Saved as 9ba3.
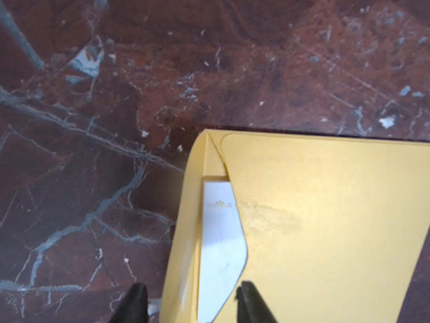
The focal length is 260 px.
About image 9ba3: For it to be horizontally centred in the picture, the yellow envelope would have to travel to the left.
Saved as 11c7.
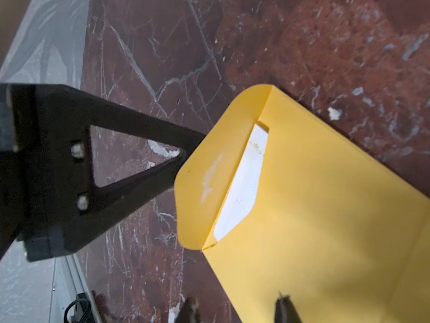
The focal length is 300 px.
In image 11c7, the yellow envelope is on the right.
